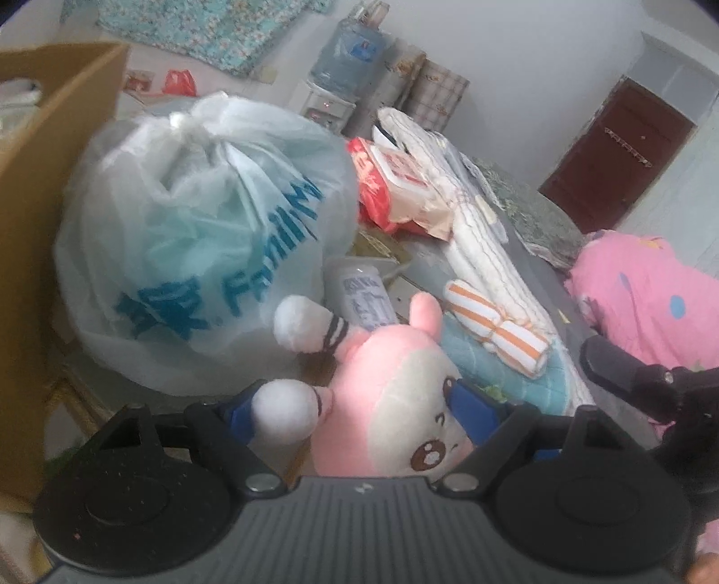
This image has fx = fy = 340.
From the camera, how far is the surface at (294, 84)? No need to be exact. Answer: Roughly 5 feet.
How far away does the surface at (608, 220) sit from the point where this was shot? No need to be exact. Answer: About 7 feet from the camera.
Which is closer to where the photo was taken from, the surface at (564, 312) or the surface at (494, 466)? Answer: The surface at (494, 466) is in front.
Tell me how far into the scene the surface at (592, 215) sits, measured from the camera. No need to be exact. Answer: Depth: 7 feet.
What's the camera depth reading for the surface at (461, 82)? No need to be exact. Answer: 5 feet, roughly.
